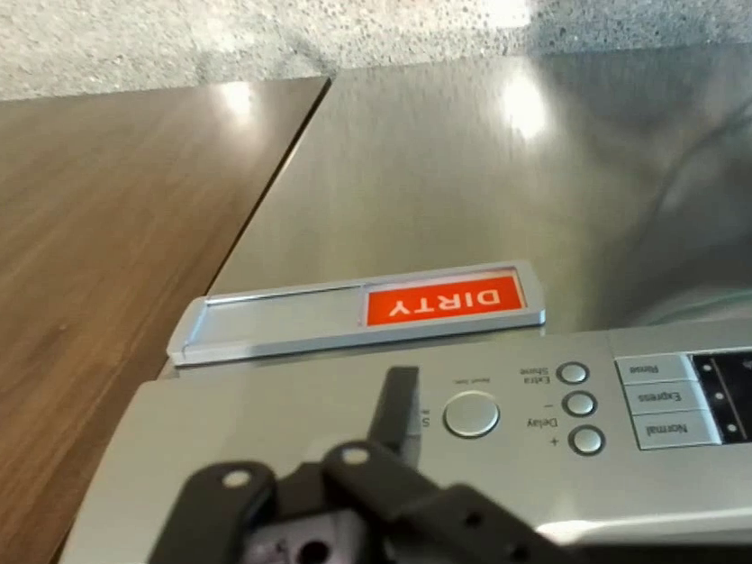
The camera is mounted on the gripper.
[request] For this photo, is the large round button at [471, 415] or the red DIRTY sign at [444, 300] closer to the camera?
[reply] The large round button, by the look of it.
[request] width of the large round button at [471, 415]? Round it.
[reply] 2 cm, roughly.
